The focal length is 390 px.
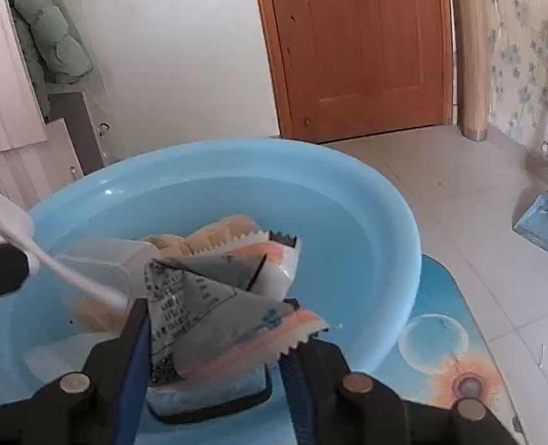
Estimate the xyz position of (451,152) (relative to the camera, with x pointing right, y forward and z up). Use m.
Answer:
(0.786, 1.567, 0.292)

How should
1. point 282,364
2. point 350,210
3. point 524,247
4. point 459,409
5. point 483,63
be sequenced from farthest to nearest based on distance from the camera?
point 483,63 → point 524,247 → point 350,210 → point 282,364 → point 459,409

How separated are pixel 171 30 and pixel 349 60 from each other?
0.75 metres

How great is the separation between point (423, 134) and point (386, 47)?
446 millimetres

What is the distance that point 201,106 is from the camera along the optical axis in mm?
1564

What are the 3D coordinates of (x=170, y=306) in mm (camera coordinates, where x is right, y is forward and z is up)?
(-30, 111, -25)

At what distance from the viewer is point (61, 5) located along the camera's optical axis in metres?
1.09

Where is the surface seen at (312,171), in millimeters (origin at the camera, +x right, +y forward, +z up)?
(27, 268, 35)

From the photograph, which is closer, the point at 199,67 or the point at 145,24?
the point at 145,24

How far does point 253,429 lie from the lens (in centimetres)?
10.6

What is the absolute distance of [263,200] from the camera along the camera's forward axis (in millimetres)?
289

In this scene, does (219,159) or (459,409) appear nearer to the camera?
(459,409)

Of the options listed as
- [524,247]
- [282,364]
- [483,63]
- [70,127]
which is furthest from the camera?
[483,63]

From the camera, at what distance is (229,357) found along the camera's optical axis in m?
0.10

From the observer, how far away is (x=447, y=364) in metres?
0.22

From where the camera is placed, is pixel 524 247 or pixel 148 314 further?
pixel 524 247

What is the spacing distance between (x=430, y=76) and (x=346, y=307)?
1.77m

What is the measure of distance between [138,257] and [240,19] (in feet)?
4.80

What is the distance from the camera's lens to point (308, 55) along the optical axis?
152.0cm

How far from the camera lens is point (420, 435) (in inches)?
2.73

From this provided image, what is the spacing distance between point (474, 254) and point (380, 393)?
1154 mm

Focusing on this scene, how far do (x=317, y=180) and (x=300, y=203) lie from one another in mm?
21

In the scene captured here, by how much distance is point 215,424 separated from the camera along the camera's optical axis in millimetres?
109
